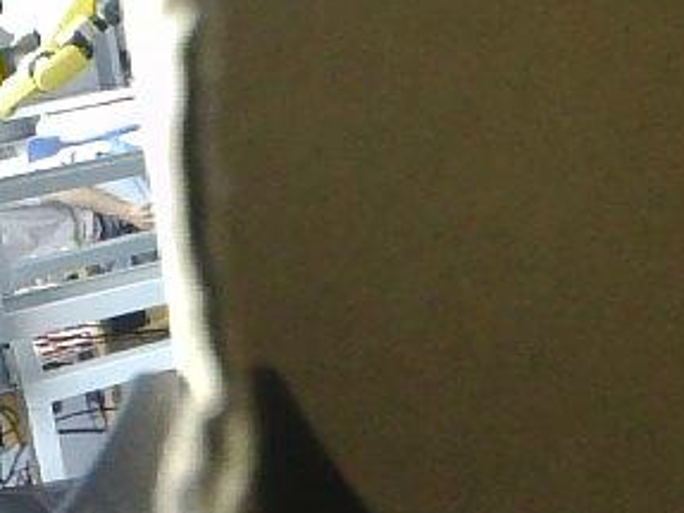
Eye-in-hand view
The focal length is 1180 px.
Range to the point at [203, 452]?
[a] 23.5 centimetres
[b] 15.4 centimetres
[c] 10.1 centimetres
c

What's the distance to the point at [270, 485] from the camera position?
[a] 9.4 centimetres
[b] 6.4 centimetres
a

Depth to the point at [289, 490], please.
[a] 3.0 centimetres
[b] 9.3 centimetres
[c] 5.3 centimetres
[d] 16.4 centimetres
b

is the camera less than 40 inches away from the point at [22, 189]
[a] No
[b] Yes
a

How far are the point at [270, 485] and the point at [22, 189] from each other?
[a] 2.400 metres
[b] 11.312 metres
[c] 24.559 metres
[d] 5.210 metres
a

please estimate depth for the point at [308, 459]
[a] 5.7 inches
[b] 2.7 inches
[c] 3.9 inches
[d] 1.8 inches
c

